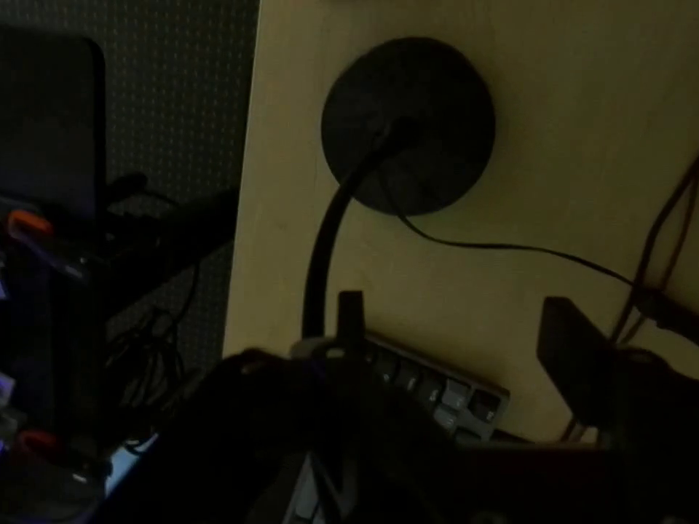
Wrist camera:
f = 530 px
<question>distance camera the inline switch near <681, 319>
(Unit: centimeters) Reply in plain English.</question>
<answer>The distance from the camera to the inline switch near <681, 319> is 37.8 cm.</answer>
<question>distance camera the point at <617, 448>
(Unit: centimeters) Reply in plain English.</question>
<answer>The distance from the camera to the point at <617, 448> is 9.3 cm.</answer>
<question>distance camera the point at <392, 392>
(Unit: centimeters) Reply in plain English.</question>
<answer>The distance from the camera to the point at <392, 392> is 10.1 cm.</answer>
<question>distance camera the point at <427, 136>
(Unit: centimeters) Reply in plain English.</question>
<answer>The distance from the camera to the point at <427, 136> is 37.0 cm.</answer>
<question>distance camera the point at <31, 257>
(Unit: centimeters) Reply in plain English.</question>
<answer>The distance from the camera to the point at <31, 257> is 51.1 cm.</answer>
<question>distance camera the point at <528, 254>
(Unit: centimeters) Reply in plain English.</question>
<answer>The distance from the camera to the point at <528, 254> is 39.5 cm.</answer>
